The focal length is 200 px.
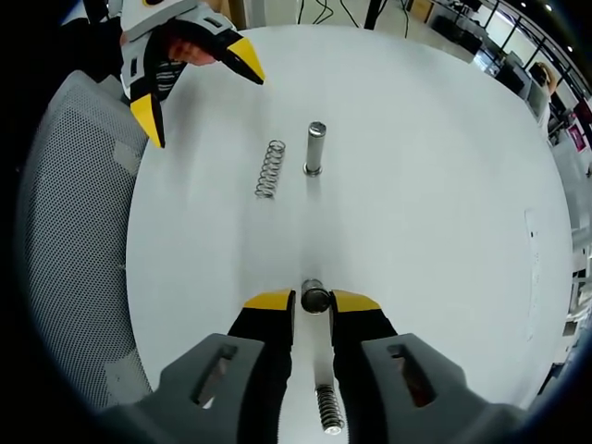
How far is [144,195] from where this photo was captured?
0.548 ft

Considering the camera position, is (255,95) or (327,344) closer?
(327,344)

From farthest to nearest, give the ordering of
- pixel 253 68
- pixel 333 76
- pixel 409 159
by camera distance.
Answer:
pixel 333 76 → pixel 409 159 → pixel 253 68

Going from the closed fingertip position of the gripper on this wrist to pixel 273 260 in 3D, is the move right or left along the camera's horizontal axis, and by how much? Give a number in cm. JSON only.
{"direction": "left", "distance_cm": 2.8}

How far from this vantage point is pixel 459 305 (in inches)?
5.48

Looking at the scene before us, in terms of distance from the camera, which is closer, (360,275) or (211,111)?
(360,275)

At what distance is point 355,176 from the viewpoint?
18.0cm

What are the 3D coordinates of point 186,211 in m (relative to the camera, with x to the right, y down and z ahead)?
(-0.111, -0.002, 0.163)

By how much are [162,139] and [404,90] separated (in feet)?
1.062

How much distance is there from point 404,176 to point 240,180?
164mm

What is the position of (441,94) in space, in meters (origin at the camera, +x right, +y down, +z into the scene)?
(0.251, -0.217, 0.239)

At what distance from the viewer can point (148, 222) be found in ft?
0.517

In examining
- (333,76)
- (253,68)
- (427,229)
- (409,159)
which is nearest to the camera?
(253,68)

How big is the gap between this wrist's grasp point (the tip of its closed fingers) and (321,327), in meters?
0.032

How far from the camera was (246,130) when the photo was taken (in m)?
0.194

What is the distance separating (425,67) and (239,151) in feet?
1.345

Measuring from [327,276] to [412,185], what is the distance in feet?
0.414

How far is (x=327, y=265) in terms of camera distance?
0.500ft

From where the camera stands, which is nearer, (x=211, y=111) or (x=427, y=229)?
(x=427, y=229)

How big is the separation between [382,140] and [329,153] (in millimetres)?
67

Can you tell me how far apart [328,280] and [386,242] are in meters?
0.060

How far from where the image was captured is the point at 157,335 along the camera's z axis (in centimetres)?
12.1

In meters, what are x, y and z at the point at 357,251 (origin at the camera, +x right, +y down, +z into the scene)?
(0.045, 0.031, 0.157)

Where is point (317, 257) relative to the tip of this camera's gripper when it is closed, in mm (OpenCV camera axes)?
(7, -27, 29)

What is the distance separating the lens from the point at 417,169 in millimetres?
187

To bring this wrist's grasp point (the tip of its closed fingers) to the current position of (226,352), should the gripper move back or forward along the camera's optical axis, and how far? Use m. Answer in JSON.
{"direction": "back", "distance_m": 0.073}

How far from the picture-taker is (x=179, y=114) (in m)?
0.205
